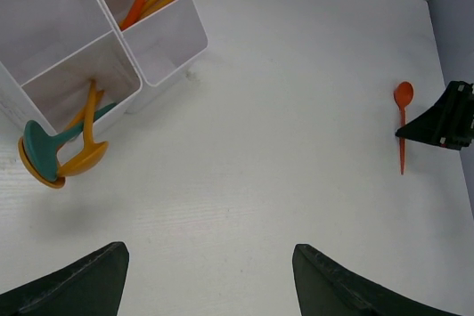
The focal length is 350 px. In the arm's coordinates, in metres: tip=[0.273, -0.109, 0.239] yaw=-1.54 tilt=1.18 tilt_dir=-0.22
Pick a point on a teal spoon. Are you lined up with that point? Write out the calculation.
Teal spoon: at (41, 146)
Spot straight below the gripper: (99, 271)
Offset right in the picture ≈ -0.067 m
Offset up in the picture ≈ 0.073 m
Picture right, in the arm's axes = (cos(yaw), sin(yaw)) = (cos(-1.54), sin(-1.54)) = (0.031, -1.000)
Picture up, in the arm's axes = (-sin(yaw), cos(yaw)) = (1.000, 0.031)
Move = offset right × picture right + offset up × picture up = -0.067 × (0.031, -1.000) + 0.073 × (1.000, 0.031) = (0.071, 0.069) m
Goal = tip + move = (0.273, -0.109) + (0.071, 0.069) = (0.344, -0.040) m
Distance to move = √(0.071² + 0.069²) = 0.099 m
Lined up (within 0.02 m)? 0.099 ≥ 0.02, so no
